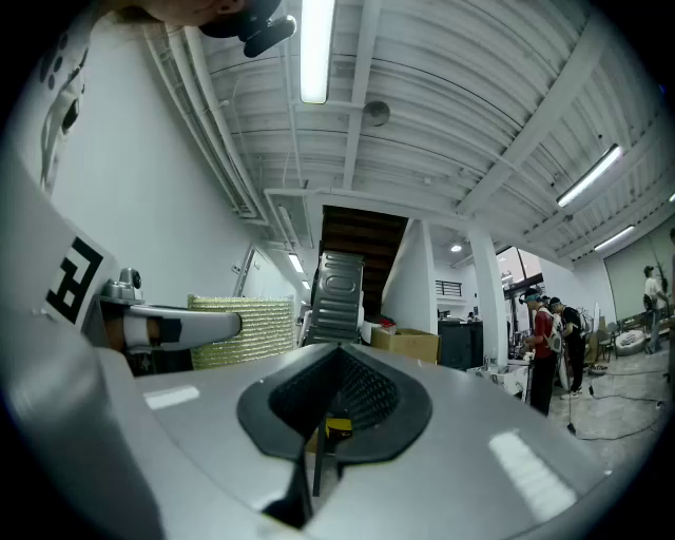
more remote of the surface at x=367, y=246 and the surface at x=415, y=308:
surface at x=367, y=246
distance from camera to the surface at x=401, y=134 (m):
1.3
distance camera to the surface at x=416, y=249 (m):
2.2
closest to lens, the surface at x=397, y=266 or the surface at x=367, y=118:
surface at x=367, y=118
depth at the surface at x=248, y=245 (m):
2.6
